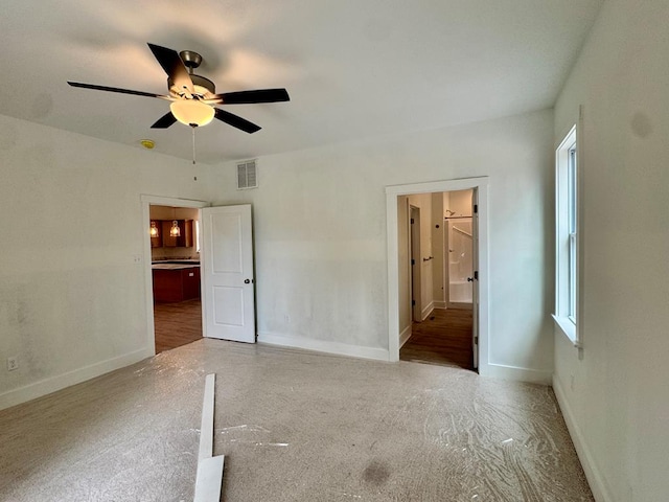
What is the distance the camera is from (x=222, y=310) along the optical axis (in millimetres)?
4758

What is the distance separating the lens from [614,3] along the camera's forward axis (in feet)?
4.92

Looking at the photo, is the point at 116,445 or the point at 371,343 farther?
the point at 371,343

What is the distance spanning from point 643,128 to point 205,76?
2515 mm

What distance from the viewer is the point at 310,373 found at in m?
3.46

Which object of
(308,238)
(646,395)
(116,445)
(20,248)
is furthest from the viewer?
(308,238)

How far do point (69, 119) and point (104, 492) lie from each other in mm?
3105

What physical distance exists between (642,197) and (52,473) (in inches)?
137

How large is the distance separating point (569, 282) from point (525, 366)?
3.16 feet

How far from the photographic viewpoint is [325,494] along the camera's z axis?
1.80m

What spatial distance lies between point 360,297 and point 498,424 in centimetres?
192

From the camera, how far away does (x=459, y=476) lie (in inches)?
75.3

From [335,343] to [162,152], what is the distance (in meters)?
3.33

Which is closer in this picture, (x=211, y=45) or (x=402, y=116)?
(x=211, y=45)

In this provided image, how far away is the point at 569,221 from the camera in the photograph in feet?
8.97

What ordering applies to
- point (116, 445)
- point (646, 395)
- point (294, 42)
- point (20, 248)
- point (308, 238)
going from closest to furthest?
point (646, 395)
point (294, 42)
point (116, 445)
point (20, 248)
point (308, 238)

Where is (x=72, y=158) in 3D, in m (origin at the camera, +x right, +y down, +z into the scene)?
(-2.75, -0.97, 3.36)

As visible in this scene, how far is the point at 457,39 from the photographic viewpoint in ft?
6.24

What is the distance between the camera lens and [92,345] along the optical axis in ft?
11.5

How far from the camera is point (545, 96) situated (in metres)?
2.71

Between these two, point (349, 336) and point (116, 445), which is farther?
point (349, 336)

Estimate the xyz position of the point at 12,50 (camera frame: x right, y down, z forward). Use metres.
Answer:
(-1.94, -1.20, 1.92)

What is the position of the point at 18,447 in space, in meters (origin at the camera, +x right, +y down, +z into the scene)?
(-2.27, 1.40, 2.29)
